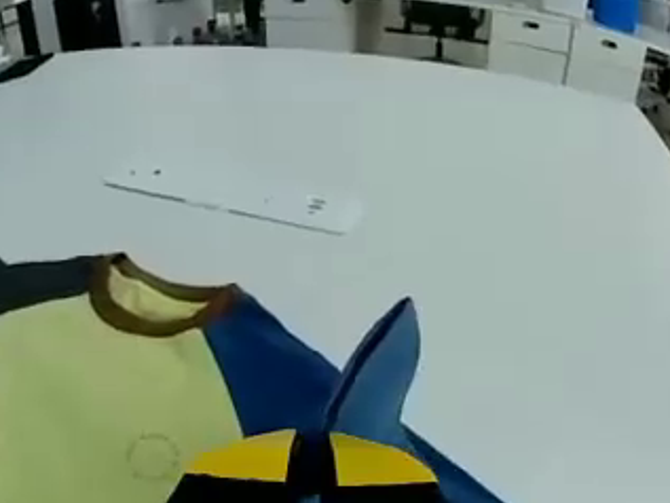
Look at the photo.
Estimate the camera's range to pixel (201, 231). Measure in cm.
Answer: 40.6 cm
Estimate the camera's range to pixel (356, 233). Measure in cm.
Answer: 40.5 cm
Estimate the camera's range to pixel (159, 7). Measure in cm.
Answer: 247.1 cm
